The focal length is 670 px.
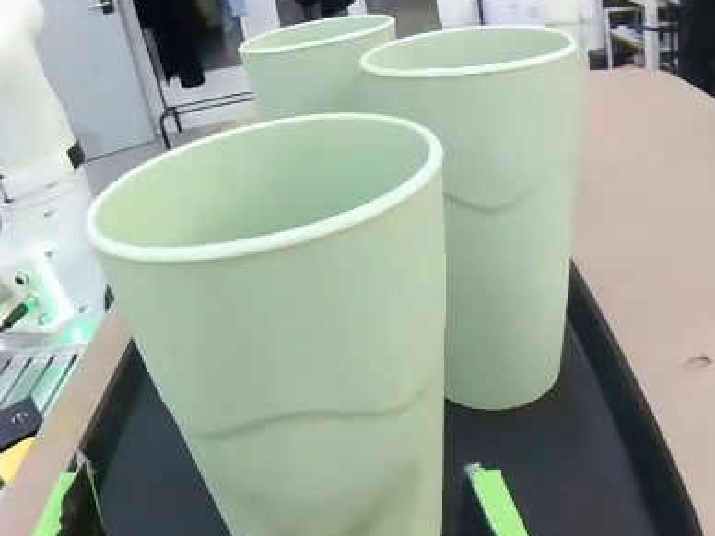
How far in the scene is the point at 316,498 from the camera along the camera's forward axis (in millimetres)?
160

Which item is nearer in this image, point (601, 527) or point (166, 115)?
point (601, 527)

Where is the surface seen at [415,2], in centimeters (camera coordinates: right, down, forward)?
(37.0, -155.9, 373.6)

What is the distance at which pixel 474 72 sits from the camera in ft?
0.707

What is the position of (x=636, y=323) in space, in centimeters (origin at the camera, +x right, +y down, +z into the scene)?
(15.4, 2.8, 34.5)

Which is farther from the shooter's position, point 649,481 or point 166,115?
point 166,115

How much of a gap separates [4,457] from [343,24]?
0.450 metres

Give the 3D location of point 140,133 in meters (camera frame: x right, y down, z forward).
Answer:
(-1.361, -0.871, 4.048)

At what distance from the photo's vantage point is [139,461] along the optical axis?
0.302 metres

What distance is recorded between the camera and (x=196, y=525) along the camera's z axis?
0.262 metres

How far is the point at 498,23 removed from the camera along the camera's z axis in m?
3.798

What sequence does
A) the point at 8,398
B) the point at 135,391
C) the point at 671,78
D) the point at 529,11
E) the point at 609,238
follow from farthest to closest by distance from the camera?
the point at 529,11
the point at 671,78
the point at 8,398
the point at 609,238
the point at 135,391

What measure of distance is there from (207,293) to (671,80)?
0.797 meters

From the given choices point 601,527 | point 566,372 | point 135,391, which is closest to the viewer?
point 601,527

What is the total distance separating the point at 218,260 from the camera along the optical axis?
120 mm

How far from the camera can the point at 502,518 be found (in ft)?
0.369

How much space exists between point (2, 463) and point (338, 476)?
0.474m

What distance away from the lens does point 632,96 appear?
0.705 m

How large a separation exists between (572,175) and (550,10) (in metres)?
4.024

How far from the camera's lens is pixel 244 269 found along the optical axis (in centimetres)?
12.2

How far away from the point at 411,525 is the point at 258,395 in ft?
0.244

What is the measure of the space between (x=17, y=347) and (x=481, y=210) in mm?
605

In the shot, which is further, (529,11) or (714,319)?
(529,11)
